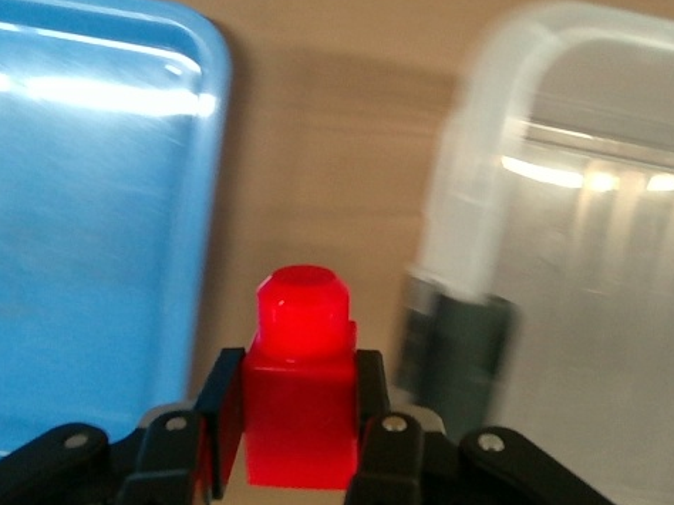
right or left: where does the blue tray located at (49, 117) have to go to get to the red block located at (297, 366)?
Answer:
right
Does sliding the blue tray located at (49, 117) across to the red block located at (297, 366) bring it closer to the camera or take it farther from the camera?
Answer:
closer
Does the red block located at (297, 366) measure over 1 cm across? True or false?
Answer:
true
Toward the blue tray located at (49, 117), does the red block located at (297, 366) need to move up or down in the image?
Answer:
up
